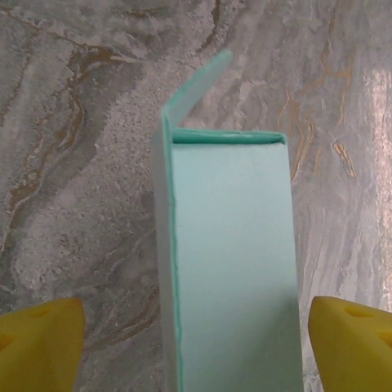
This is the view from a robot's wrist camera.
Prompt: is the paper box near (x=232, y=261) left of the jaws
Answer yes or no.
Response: No.

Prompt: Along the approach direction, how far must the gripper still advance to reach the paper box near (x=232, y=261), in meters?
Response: 0.009 meters.

